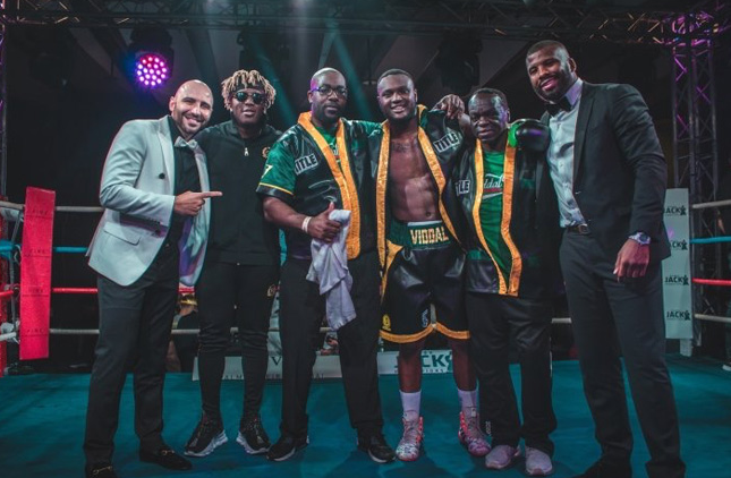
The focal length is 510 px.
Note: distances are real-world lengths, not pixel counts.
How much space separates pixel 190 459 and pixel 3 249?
183cm

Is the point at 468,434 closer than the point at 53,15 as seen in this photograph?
Yes

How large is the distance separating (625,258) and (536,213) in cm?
47

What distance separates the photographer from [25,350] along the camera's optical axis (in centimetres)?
323

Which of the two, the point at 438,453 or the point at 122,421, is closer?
the point at 438,453

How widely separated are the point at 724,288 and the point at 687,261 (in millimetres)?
1074

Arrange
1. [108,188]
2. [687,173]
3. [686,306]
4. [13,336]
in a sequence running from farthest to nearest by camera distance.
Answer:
[687,173]
[686,306]
[13,336]
[108,188]

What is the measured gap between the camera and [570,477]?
79.8 inches

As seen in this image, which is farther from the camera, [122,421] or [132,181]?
[122,421]

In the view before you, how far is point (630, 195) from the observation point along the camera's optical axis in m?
1.92

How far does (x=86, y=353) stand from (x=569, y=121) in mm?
5895

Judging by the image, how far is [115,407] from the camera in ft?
6.75

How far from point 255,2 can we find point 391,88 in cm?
383

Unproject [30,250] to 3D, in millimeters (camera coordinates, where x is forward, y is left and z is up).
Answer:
(3288, 2151, -76)

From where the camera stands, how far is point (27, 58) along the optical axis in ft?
24.6

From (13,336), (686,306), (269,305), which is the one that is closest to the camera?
(269,305)

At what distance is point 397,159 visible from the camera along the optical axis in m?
2.41

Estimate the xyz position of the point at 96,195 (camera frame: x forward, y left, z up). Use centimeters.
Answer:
(878, 460, 75)

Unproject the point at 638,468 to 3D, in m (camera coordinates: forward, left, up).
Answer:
(2.10, -1.11, -0.94)

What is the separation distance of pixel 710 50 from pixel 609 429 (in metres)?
5.21

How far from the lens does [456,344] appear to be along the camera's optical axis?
7.86 ft

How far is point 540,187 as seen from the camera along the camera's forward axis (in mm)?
2164

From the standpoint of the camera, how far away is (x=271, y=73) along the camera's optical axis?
262 inches
